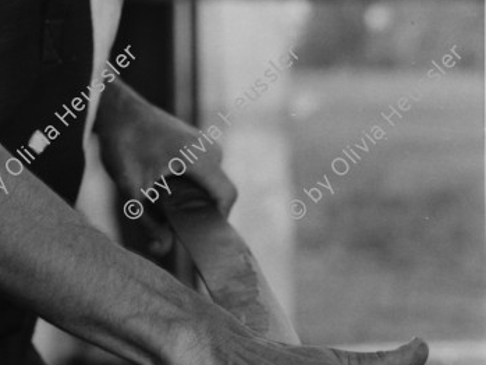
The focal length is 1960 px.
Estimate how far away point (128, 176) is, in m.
1.376
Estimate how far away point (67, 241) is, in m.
1.043
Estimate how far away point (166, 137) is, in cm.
138.1
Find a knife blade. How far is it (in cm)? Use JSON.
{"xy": [224, 261], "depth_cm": 131.8}
